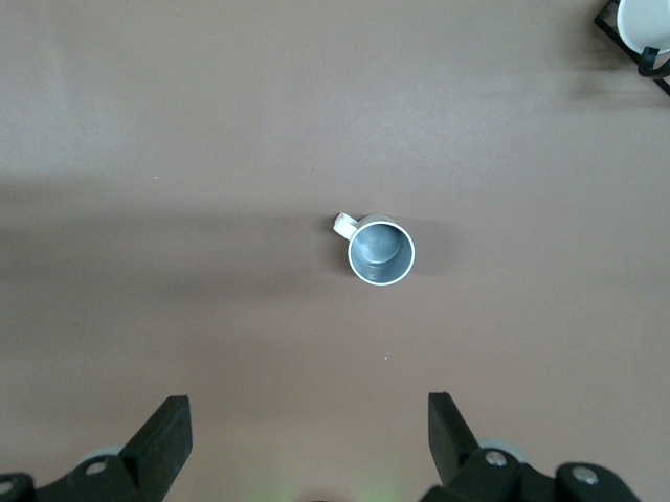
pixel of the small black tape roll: not in this picture
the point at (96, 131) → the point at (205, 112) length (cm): 16.1
